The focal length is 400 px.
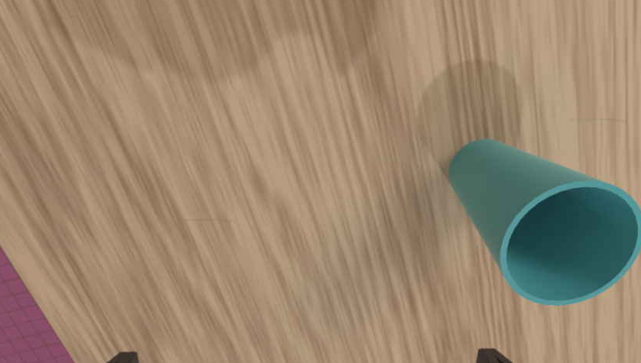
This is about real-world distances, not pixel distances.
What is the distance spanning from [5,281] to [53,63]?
3.550ft

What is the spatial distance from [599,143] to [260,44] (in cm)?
25.1

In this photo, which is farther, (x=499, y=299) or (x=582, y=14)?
(x=499, y=299)

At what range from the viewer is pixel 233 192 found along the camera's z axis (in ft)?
0.982

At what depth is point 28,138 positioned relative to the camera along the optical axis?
282 mm

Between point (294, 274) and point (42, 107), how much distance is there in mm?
218

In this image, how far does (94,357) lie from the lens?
1.158 ft

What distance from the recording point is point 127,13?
0.254 meters

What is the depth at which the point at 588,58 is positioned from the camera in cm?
26.9

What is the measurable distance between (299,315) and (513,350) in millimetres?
193

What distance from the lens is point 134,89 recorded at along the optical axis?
0.889 ft

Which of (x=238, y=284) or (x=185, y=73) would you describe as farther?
(x=238, y=284)

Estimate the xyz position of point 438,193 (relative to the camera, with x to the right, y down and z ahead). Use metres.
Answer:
(0.088, 0.009, 0.303)

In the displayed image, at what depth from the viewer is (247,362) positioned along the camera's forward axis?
0.358m

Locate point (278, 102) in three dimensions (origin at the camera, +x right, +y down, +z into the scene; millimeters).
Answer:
(-29, -54, 276)

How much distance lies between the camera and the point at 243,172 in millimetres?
294
